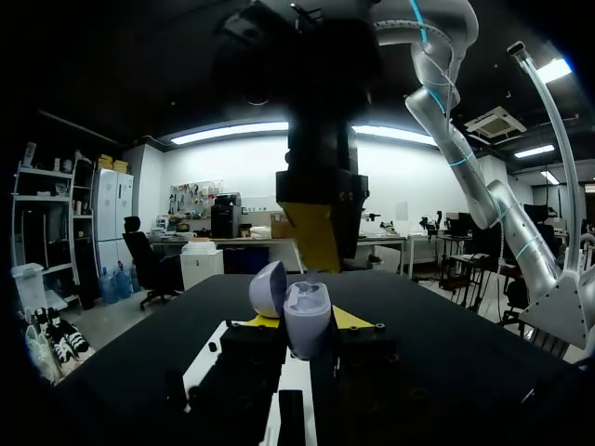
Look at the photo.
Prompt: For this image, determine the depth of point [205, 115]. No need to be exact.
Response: Roughly 8 feet

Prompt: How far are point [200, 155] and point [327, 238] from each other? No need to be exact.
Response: Roughly 13 feet

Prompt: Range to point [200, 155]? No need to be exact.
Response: Roughly 10 feet

